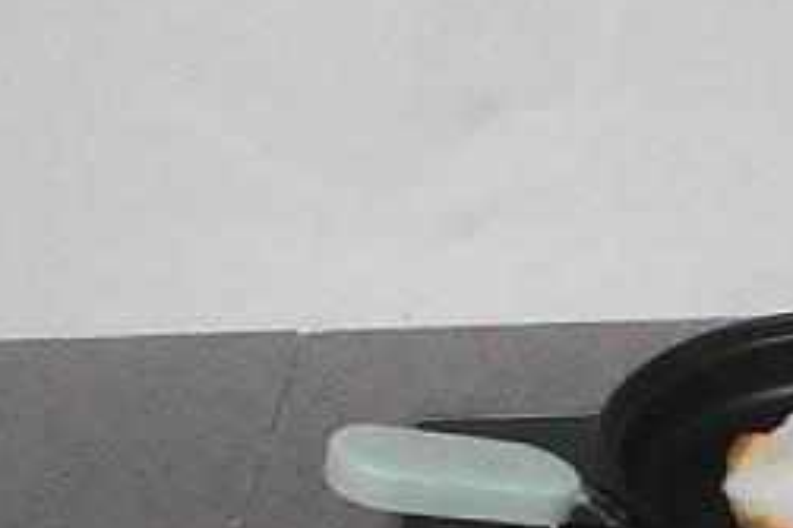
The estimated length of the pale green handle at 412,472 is 65 millimetres.
